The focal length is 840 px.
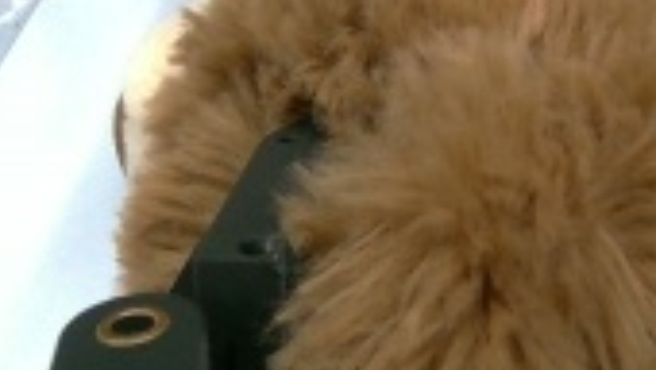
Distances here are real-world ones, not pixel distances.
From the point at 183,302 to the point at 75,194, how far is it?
0.176 meters

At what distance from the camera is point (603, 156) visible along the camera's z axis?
0.257 ft

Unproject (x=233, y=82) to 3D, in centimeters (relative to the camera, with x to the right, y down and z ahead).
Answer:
(-1.1, -1.3, 10.6)

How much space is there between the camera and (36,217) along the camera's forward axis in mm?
239

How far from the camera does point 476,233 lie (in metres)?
0.074

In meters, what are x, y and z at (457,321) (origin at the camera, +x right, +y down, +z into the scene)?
(0.011, 0.012, 0.072)

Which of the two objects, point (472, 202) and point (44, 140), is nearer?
point (472, 202)

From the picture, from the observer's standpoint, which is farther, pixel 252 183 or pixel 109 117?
pixel 109 117

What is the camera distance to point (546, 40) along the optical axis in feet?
0.281

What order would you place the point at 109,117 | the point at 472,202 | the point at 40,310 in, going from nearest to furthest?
the point at 472,202 → the point at 40,310 → the point at 109,117

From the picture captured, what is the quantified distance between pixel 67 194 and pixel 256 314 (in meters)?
0.177

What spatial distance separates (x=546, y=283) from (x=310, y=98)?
1.48 inches

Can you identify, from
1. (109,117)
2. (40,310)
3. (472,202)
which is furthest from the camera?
(109,117)

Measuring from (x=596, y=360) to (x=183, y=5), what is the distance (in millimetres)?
218

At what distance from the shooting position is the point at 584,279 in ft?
0.244

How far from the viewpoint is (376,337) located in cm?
7.2

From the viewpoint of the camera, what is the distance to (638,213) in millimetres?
78

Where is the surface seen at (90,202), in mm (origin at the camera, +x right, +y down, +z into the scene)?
(-63, 4, 238)

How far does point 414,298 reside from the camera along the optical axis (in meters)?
0.073

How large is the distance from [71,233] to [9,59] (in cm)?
6.9

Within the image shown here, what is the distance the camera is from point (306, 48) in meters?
0.098

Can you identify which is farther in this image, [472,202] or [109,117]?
[109,117]
